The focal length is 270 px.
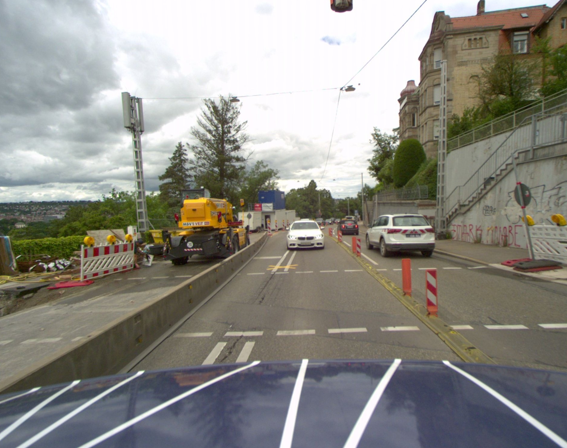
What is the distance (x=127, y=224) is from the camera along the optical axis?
1946 cm

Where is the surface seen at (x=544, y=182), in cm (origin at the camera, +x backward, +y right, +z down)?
(-838, 872, -138)

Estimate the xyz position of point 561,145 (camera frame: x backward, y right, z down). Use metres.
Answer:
(-9.25, 10.30, -2.89)

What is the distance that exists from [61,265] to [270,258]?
7132 millimetres

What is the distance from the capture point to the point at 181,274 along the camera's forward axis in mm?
9286

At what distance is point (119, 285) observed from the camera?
8.46m

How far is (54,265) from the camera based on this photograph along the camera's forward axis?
969 cm

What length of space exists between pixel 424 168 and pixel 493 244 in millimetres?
10123

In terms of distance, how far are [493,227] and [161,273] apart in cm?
1301

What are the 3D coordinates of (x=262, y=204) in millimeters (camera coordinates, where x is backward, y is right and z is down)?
(-38441, -2653, -2747)

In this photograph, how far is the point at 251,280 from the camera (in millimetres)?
7799

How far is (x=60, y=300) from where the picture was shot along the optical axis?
23.6ft

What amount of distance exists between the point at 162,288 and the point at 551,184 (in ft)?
40.1

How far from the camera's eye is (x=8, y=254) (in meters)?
8.74

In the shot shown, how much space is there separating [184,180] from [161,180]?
9.16 feet

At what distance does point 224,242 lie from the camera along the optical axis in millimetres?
10181

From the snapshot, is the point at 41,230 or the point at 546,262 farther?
the point at 41,230

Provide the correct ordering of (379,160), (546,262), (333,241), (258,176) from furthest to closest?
(379,160) → (258,176) → (333,241) → (546,262)

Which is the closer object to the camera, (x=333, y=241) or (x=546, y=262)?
(x=546, y=262)

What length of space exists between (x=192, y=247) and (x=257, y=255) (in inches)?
145

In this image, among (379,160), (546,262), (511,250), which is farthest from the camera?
(379,160)

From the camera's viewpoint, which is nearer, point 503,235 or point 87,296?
point 87,296

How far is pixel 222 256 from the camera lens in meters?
9.83
